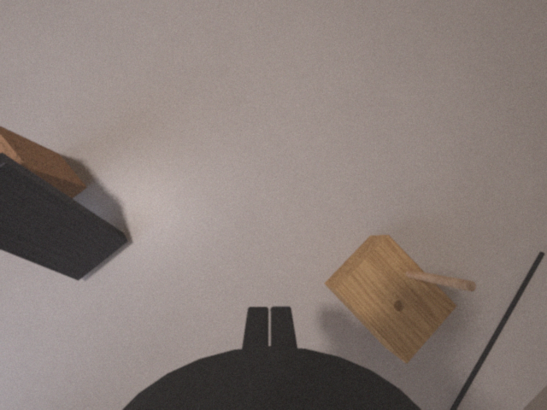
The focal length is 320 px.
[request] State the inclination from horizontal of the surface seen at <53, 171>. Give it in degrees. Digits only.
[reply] 90
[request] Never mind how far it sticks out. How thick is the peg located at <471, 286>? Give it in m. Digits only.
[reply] 0.006
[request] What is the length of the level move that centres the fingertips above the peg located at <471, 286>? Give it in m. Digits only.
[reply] 0.123
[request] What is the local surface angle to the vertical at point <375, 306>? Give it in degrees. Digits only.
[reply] 90
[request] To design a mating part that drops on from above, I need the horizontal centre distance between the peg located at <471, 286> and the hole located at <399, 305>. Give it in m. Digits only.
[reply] 0.027
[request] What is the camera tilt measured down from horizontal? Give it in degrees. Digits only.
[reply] 82
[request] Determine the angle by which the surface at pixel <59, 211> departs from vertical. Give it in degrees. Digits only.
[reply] 33
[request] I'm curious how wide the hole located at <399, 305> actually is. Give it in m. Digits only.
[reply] 0.009
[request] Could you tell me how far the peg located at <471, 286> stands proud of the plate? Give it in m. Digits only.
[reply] 0.069
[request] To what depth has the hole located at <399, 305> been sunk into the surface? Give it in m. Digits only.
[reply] 0.004
